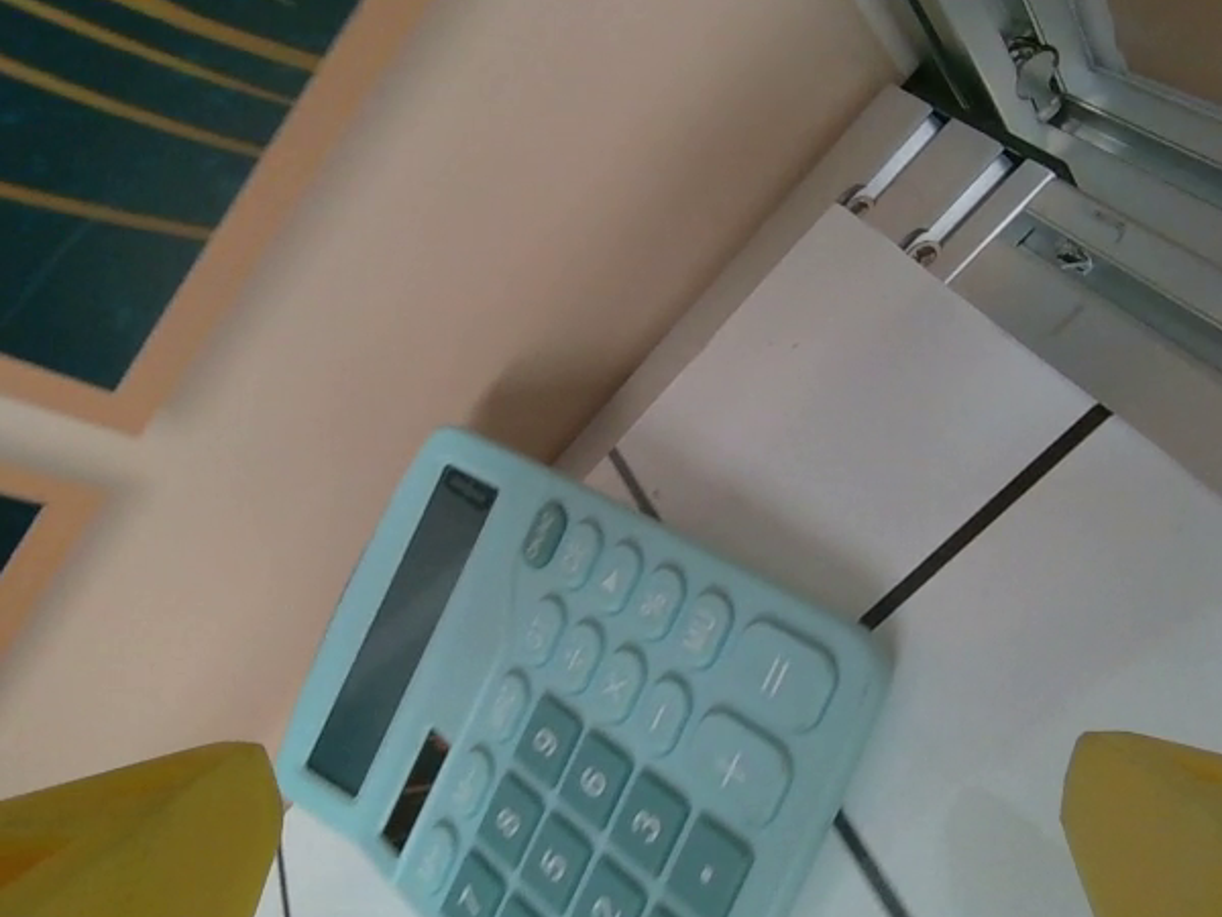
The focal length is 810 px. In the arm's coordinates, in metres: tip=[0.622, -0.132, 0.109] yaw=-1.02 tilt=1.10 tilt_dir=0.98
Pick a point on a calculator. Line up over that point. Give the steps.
Calculator: pixel (591, 740)
Spot straight below the gripper: (957, 825)
Offset right in the image: about -0.076 m
Offset up in the image: about 0.022 m
Image right, in the arm's axes = (cos(yaw), sin(yaw)) = (cos(-1.02), sin(-1.02)) = (0.523, -0.852)
Image up, in the arm's axes = (-sin(yaw), cos(yaw)) = (0.852, 0.523)
Move = offset right * image right + offset up * image up = -0.076 * (0.523, -0.852) + 0.022 * (0.852, 0.523) = (-0.021, 0.076) m
New position = tip + move = (0.622, -0.132) + (-0.021, 0.076) = (0.601, -0.056) m
Length of the move = sqrt((-0.021)^2 + 0.076^2) = 0.079 m
Lined up already (within 0.02 m)? 0.079 >= 0.02, so no
